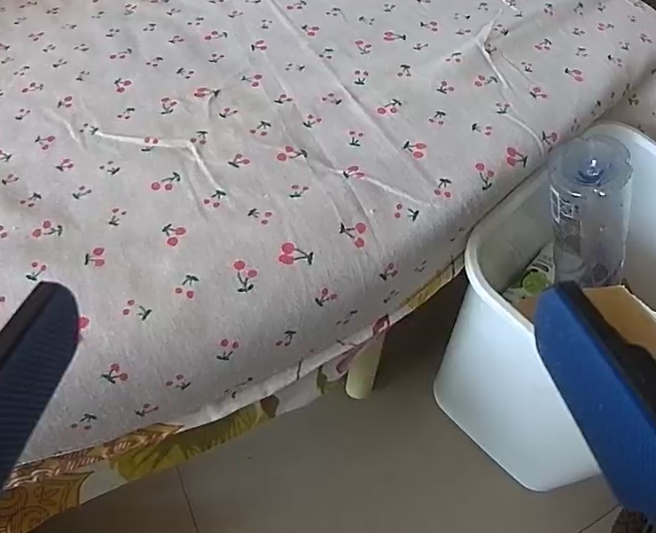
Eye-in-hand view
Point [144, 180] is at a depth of 30.8 cm.
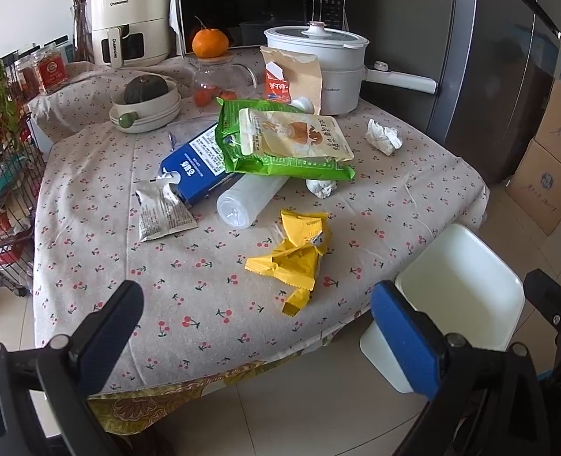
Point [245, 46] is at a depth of 57.8 cm.
